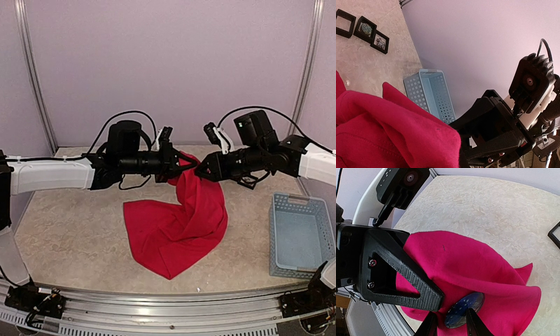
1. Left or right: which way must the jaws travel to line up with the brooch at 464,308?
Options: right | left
right
